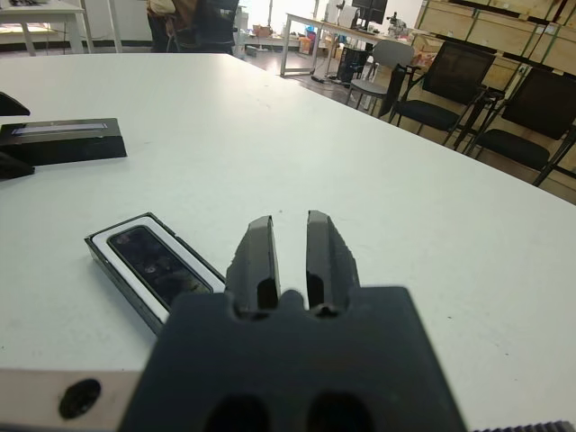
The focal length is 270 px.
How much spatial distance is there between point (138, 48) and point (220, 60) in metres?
3.314

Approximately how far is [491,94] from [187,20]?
2.281 metres

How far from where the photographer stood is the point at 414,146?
0.509 metres

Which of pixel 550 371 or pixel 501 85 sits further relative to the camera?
pixel 501 85

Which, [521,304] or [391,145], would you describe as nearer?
[521,304]

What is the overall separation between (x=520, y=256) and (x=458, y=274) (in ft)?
0.360

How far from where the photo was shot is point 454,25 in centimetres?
233.4

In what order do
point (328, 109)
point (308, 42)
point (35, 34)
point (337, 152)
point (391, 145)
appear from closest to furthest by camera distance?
point (337, 152)
point (391, 145)
point (328, 109)
point (35, 34)
point (308, 42)

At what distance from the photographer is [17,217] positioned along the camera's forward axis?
21.5 cm

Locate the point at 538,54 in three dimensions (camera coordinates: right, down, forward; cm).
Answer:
(176.8, -129.6, 188.1)

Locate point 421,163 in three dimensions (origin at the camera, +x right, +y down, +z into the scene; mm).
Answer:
(212, -116, 458)

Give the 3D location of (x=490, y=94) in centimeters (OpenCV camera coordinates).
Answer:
(142.6, -101.0, 194.7)

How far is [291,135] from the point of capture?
45.1cm

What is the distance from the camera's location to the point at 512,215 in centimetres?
37.7

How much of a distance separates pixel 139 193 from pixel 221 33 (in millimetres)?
2430

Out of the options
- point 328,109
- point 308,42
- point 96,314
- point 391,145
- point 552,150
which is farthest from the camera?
point 308,42

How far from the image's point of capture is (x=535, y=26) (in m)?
1.950

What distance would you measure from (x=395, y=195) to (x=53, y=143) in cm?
38.9

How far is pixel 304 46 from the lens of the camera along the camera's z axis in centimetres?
437.9

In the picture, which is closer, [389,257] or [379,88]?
[389,257]

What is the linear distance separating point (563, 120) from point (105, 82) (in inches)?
102.25

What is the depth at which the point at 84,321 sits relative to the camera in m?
0.166

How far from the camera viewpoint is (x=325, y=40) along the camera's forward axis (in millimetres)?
4206
